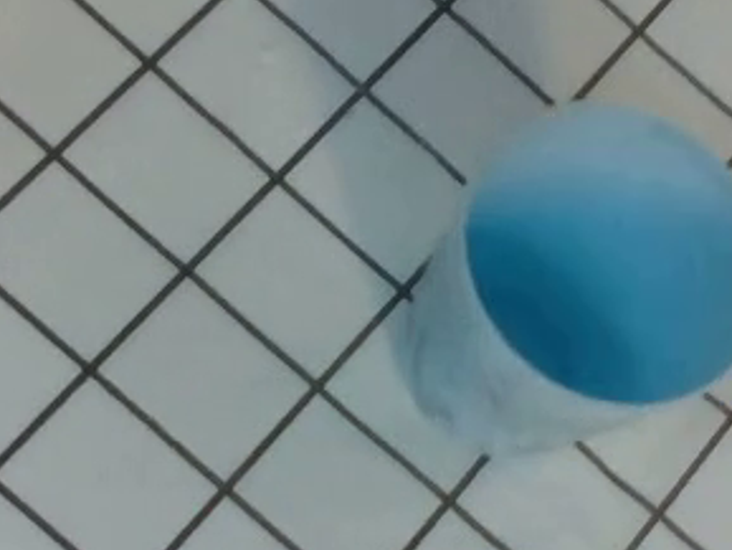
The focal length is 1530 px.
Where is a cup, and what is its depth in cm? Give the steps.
Location: (593, 295)
Edges: (486, 453), (694, 140)
Size in the image = sqrt((694 - 486)^2 + (453 - 140)^2) = 376 px
Physical size: about 9.8 cm
Distance = focal length * physical size / size in the image = 1530 * 9.8 / 376 = 39.9 cm
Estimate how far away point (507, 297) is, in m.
0.437
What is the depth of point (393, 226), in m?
0.446
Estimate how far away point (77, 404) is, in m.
0.412
